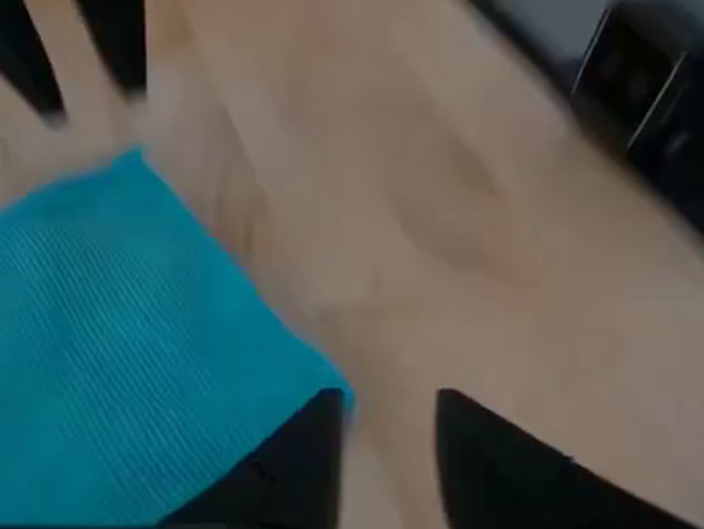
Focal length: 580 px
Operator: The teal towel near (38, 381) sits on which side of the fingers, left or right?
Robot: left
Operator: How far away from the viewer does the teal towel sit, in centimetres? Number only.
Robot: 19.5
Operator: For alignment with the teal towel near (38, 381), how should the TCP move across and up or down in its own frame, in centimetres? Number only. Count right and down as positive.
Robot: [-11.5, 3.0]
